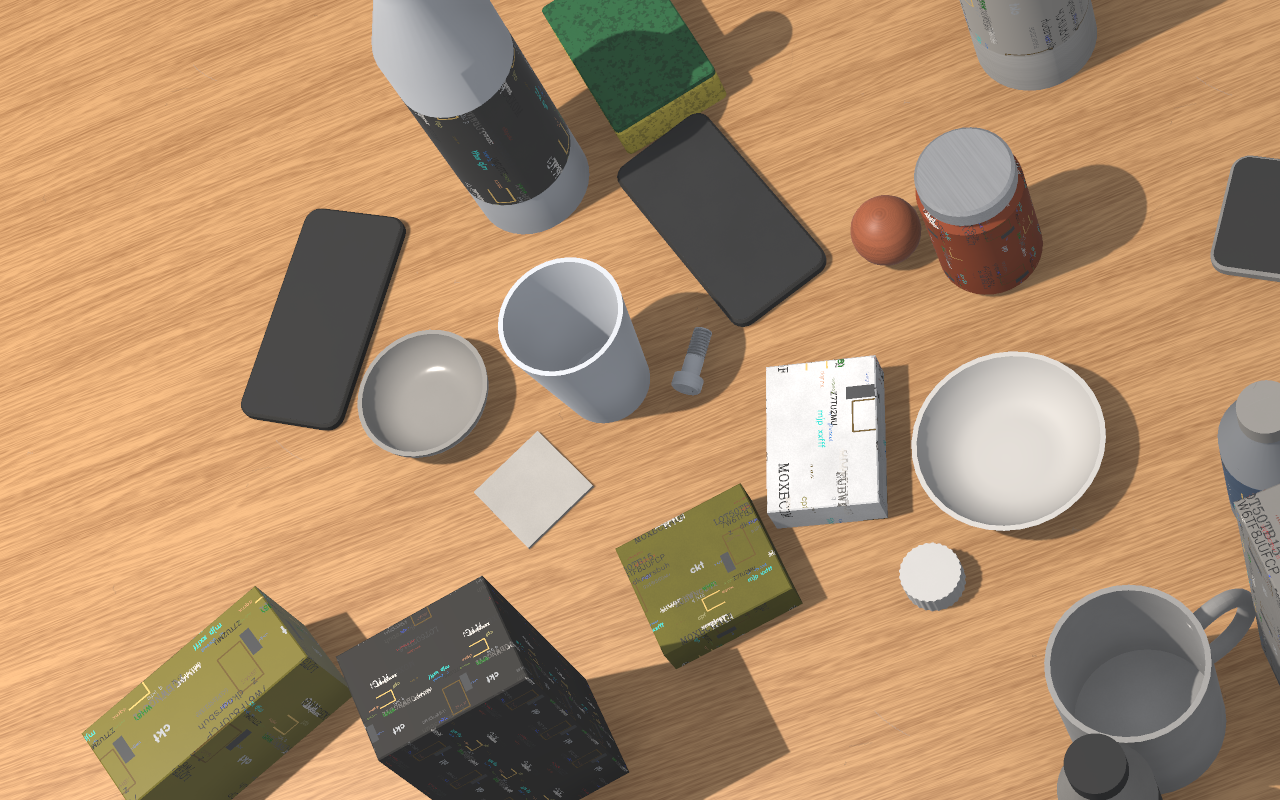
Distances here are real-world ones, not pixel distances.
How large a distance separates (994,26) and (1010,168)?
0.393 feet

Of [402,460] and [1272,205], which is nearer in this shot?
[1272,205]

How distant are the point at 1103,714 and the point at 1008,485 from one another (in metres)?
0.15

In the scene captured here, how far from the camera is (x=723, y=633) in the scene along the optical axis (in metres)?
1.41

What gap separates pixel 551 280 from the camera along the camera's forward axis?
145.9 centimetres

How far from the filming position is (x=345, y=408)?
1.56 meters

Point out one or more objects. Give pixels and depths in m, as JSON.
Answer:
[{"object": "cup", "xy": [570, 332], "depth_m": 1.502}, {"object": "phone", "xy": [721, 219], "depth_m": 1.530}]

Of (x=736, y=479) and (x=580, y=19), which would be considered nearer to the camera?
(x=736, y=479)

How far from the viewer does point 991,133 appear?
139.2 cm

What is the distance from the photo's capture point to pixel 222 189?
1.66 meters

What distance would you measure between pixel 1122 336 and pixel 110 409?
660 mm

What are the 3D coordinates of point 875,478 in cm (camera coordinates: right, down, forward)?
(13.6, 4.5, 140.8)

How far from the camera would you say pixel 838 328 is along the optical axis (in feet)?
4.87

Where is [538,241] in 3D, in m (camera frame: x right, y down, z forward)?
(-0.065, -0.102, 1.573)

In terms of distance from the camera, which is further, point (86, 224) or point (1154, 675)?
point (86, 224)

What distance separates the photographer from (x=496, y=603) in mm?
1277

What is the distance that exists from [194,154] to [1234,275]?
0.71 m

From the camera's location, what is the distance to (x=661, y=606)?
1.41 m
